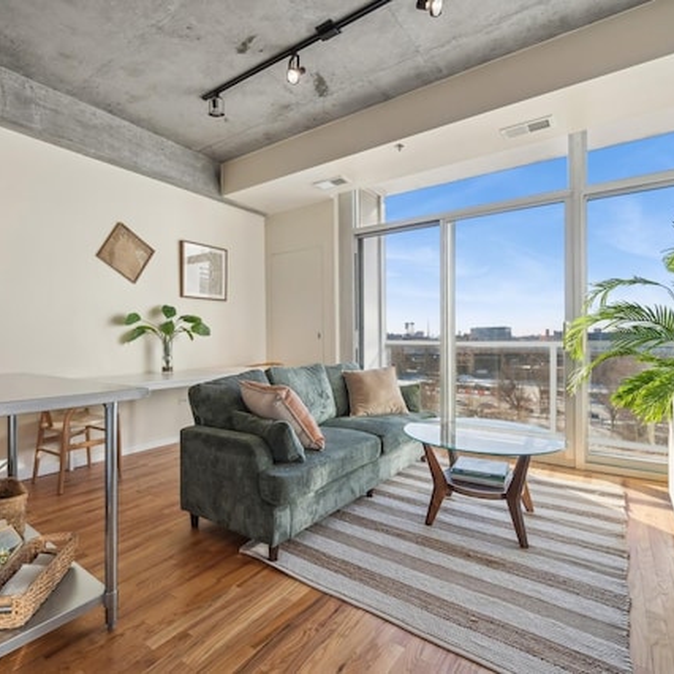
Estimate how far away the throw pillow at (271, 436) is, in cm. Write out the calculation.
Endpoints: (236, 411), (301, 461)
Actual span ~ 43.4 cm
Apparent span = sqrt((301 - 236)**2 + (461 - 411)**2) = 82 px
Focal length ~ 420 px
Distance = focal length * actual span / apparent span = 420 * 43.4 / 82 = 222.3 cm
